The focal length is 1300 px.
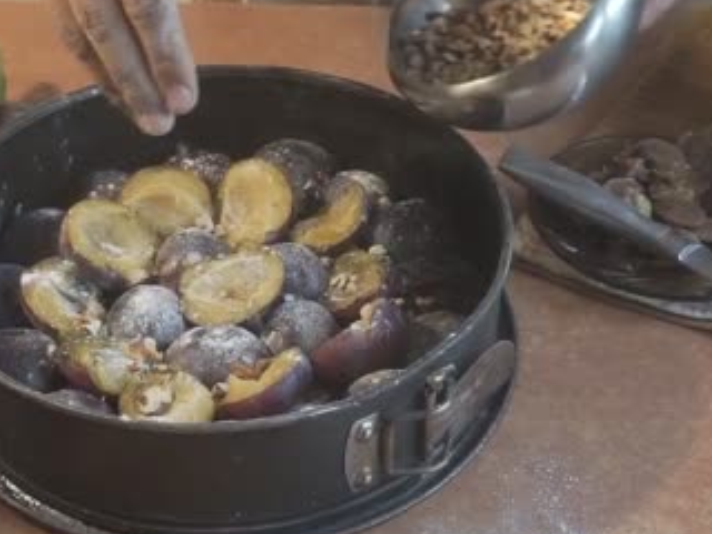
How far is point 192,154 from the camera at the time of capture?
3.23 ft

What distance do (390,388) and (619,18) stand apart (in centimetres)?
32

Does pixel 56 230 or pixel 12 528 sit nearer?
pixel 12 528

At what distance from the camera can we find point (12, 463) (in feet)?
2.47

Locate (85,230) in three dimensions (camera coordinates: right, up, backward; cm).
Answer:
(-18, 2, -86)

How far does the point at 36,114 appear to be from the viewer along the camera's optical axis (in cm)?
90

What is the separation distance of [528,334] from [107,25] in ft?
1.15

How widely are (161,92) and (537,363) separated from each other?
306 mm

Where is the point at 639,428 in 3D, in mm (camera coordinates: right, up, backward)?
(177, -101, -826)

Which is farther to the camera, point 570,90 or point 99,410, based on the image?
point 570,90

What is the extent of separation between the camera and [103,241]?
870 mm

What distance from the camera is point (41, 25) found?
4.00 feet

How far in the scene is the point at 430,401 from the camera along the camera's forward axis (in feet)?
2.31

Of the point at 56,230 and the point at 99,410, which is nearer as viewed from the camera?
the point at 99,410

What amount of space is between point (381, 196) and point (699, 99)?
340mm

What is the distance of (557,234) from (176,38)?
332 millimetres

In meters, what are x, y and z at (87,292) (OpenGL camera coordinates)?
(-0.18, -0.02, -0.84)

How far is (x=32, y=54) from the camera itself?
1.18 m

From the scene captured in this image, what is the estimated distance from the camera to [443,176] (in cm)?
92

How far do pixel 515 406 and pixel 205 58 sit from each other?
49cm

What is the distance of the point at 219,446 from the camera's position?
0.67m
